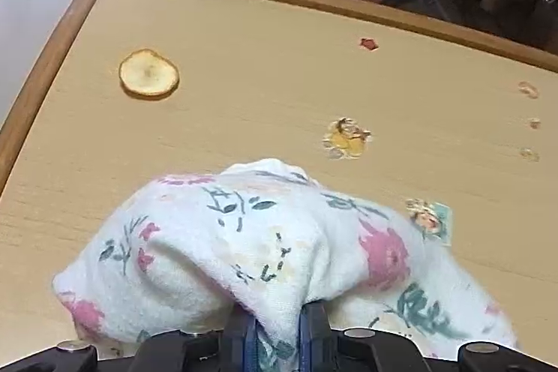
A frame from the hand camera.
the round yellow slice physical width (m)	0.038
